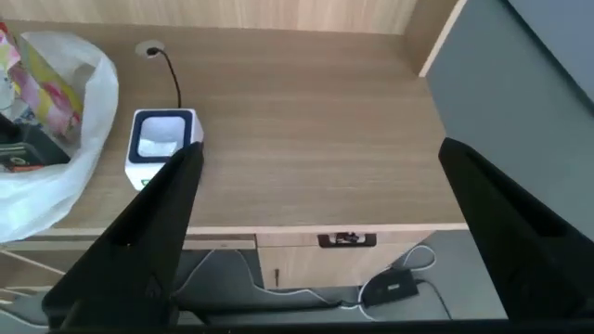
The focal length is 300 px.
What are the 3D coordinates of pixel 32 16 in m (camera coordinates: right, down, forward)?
(-0.527, -0.298, 0.604)

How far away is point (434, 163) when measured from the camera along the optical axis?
1.808ft

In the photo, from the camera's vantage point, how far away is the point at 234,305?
3.407 feet

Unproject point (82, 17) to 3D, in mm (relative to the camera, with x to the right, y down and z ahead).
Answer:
(-430, -299, 607)

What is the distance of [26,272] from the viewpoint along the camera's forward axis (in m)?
0.876

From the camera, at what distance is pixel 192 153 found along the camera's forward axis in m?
0.111

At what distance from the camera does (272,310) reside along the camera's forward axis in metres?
1.067

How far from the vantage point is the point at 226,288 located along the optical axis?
1054 millimetres

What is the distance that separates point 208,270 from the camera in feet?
3.502

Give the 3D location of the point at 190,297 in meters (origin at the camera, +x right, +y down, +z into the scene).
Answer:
(-0.356, 0.450, 1.025)

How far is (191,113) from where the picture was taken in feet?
1.626

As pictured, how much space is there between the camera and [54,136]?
477 millimetres
